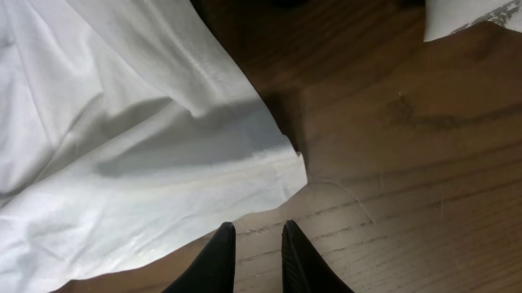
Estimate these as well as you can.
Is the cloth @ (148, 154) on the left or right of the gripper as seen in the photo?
left
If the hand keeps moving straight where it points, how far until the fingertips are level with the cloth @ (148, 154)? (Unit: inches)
2.5
